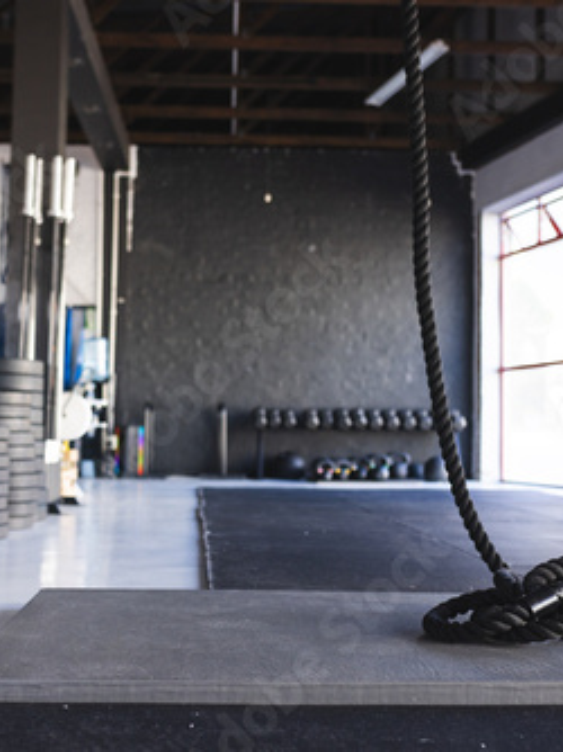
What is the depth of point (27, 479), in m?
4.898
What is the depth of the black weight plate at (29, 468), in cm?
489.8
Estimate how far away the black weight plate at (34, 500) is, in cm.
490.2
